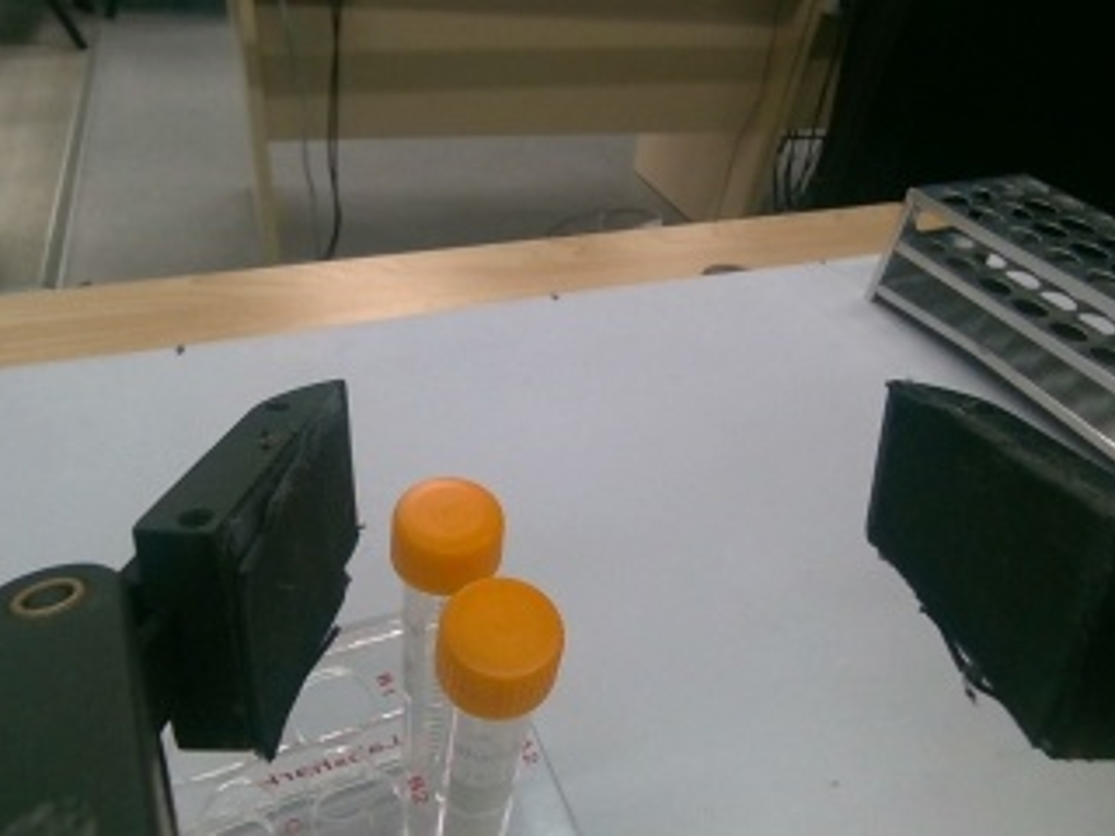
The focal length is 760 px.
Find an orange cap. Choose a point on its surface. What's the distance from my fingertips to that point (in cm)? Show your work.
Where the fingertips would meet: pixel (603, 431), depth ≈ 11.2 cm
Orange cap: pixel (496, 653), depth ≈ 12.0 cm
Ahead = object depth - fingertip depth = 12.0 - 11.2 = 0.8 cm
Right of the fingertips ≈ -1.6 cm
Down from the fingertips ≈ 3.5 cm
Distance = sqrt(ahead^2 + right^2 + down^2) = sqrt(0.8^2 + (-1.6)^2 + 3.5^2) = 3.9 cm
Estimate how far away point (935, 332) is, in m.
0.45
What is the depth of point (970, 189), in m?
0.44
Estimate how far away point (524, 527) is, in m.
0.30
